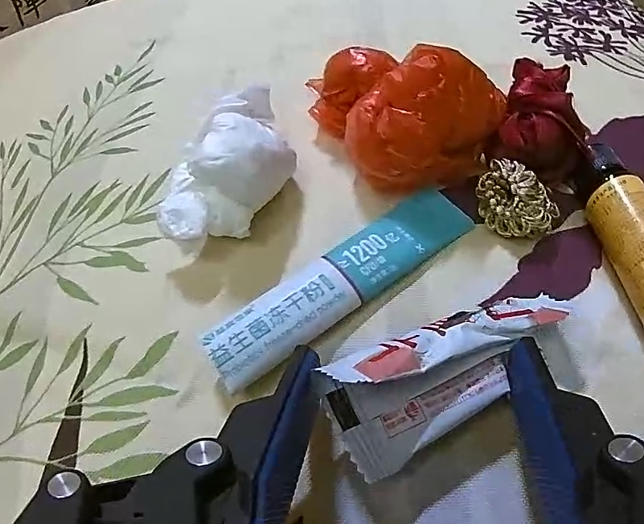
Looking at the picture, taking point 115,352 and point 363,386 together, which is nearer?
point 363,386

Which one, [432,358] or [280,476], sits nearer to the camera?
[280,476]

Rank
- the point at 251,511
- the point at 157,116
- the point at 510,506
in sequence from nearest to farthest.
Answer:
the point at 251,511, the point at 510,506, the point at 157,116

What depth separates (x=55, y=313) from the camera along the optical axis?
0.536 feet

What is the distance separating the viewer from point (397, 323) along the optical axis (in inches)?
5.65

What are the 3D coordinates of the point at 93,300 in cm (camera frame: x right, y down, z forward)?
(-8.3, 1.4, 16.4)

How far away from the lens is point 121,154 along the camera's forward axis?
0.705 ft

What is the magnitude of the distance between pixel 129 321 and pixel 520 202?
135 millimetres

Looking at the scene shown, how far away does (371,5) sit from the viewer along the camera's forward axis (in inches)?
10.89

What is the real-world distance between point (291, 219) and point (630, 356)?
12.1 cm

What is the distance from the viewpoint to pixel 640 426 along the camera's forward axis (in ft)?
0.364

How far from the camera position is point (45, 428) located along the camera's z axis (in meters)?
0.137

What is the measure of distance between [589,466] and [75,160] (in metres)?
0.238

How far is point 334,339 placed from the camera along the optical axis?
143mm

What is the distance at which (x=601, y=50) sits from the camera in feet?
0.726

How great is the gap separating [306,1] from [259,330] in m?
0.243

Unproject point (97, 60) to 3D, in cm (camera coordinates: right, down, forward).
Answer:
(-15.4, -12.7, 28.4)

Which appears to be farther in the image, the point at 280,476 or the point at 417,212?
the point at 417,212

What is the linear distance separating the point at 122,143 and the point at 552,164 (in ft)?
0.622

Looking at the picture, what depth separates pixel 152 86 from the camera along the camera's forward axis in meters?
0.249

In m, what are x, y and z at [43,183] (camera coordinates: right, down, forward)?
(-0.138, -0.035, 0.212)

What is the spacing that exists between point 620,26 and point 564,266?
0.198 m

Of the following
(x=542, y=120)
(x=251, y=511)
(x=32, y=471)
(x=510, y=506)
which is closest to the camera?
(x=251, y=511)
